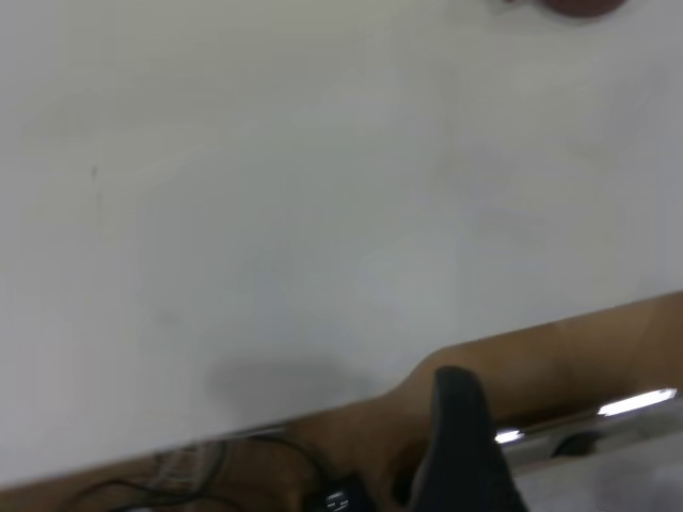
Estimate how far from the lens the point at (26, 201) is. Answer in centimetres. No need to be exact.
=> Looks like 53 centimeters.
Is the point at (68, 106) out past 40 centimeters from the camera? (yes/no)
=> Yes.
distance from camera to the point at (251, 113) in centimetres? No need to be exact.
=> I'd say 54 centimeters.
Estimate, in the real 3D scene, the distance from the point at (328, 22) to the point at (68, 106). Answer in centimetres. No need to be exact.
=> approx 22 centimeters
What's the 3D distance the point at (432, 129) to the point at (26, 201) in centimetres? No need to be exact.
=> It comes to 33 centimeters.
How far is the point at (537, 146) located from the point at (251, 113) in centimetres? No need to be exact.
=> Roughly 24 centimeters in a straight line.
